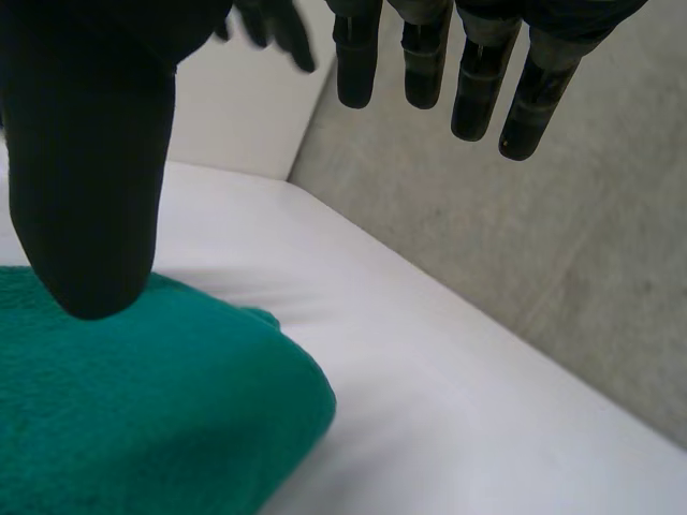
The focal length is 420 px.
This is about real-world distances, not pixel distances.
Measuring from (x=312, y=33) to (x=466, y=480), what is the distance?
0.774 metres

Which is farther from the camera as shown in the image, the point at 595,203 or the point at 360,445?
the point at 595,203

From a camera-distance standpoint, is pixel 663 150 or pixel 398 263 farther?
pixel 398 263

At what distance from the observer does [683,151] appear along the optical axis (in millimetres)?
507

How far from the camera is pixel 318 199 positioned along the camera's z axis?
89.0cm

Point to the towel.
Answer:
(128, 409)

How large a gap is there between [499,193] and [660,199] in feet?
0.659

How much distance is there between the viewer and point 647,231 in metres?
0.529

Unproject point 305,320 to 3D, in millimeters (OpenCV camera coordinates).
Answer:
(-34, 65, 415)

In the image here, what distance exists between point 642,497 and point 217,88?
77.7 centimetres

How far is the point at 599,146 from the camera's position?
1.846 feet

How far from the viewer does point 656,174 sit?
1.718 ft

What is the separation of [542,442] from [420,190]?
1.487 ft

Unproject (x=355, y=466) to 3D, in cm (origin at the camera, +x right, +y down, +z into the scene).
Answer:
(1.0, 13.6, 27.0)

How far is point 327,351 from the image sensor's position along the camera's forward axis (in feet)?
1.249

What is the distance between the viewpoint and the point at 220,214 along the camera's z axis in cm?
58.2

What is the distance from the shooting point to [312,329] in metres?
0.404

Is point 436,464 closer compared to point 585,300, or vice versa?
point 436,464
